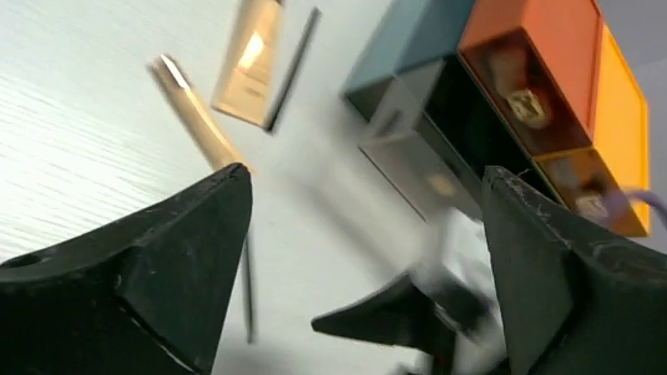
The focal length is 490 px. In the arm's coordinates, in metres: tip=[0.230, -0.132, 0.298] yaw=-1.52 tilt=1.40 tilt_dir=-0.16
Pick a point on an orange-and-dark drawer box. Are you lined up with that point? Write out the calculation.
Orange-and-dark drawer box: at (531, 41)
Going straight down, the gripper lands at: (39, 261)
Offset right in the picture ≈ 0.266 m
Offset up in the picture ≈ 0.201 m
Picture right, in the arm's axes = (cos(yaw), sin(yaw)) = (cos(-1.52), sin(-1.52)) = (0.051, -0.999)
Picture up, in the arm's axes = (-sin(yaw), cos(yaw)) = (0.999, 0.051)
Move = offset right × picture right + offset up × picture up = 0.266 × (0.051, -0.999) + 0.201 × (0.999, 0.051) = (0.214, -0.255) m
Goal = tip + move = (0.230, -0.132) + (0.214, -0.255) = (0.444, -0.387) m
Distance to move = √(0.214² + (-0.255)²) = 0.333 m
Lined up (within 0.02 m)? 0.333 ≥ 0.02, so no
